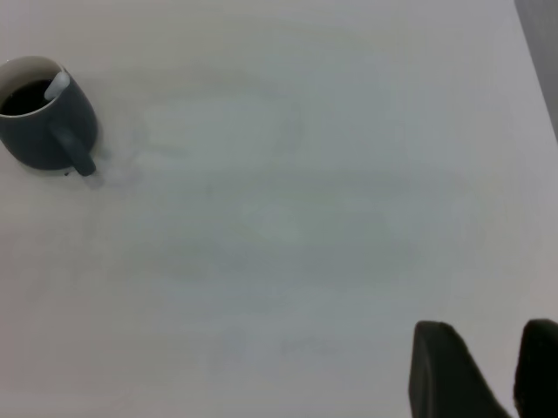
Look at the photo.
Q1. camera to pixel (244, 232) distance pls
Answer in centimetres. A rough figure will do. Number only.
A1. 52

Q2. Given 83 centimeters, is pixel (446, 144) nearer the camera than that?
A2. Yes.

Q3. Which is farther away in this picture, pixel (218, 90) or pixel (267, 363)?
A3. pixel (218, 90)

Q4. In this picture, how far from the camera is pixel (197, 219) in centimetres? A rough figure will do. Number only.
A4. 53

Q5. Report the depth value at pixel (52, 267). Answer in centimetres. A rough figure will do. Number only.
A5. 50

Q6. What's the depth of pixel (164, 219) in this frame in centimetres? A rough figure will do. Number only.
A6. 53

Q7. Estimate the distance that separates pixel (267, 363) and pixel (52, 267). Answer in centimetres. A rough figure will do. Number only.
A7. 22

